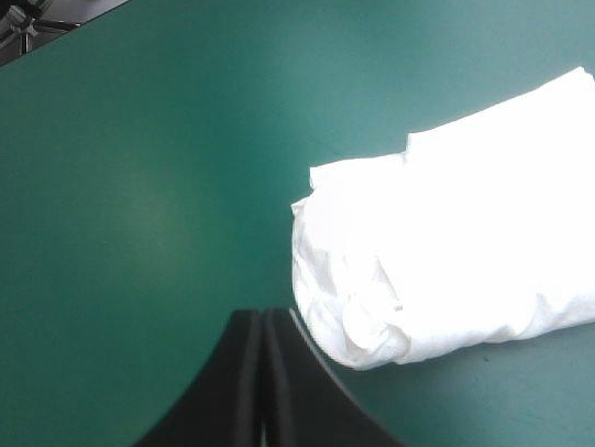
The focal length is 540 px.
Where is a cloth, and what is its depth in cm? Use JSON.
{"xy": [469, 238], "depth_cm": 40.8}
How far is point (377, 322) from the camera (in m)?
0.40
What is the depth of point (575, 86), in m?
0.42
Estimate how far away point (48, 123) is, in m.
0.59
